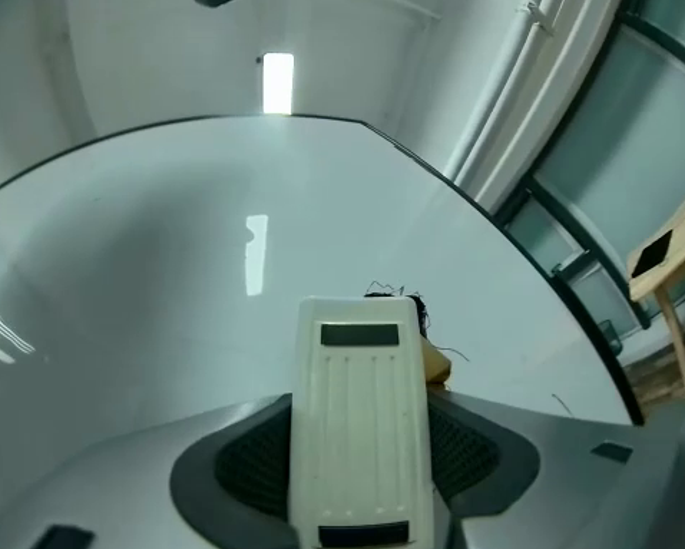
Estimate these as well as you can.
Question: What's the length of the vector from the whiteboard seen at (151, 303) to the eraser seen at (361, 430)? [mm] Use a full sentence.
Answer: The whiteboard seen at (151, 303) and the eraser seen at (361, 430) sit about 144mm from each other.

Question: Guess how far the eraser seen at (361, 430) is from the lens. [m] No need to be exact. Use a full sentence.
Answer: The depth of the eraser seen at (361, 430) is 0.06m.

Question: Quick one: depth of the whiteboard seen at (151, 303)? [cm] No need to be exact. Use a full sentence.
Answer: The estimated depth of the whiteboard seen at (151, 303) from the camera is 11cm.

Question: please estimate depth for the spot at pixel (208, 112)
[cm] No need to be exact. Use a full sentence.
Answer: The distance from the camera to the spot at pixel (208, 112) is 132cm.

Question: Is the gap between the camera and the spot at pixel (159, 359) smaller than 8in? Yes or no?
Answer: Yes.

